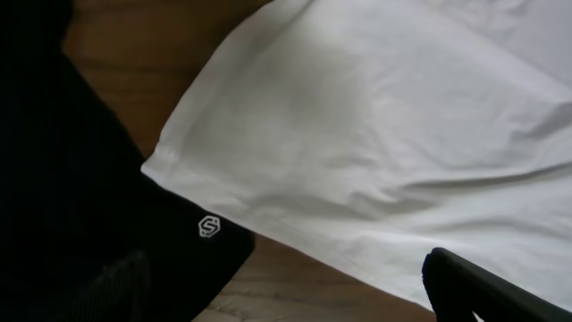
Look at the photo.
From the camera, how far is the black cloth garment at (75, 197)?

About 222 mm.

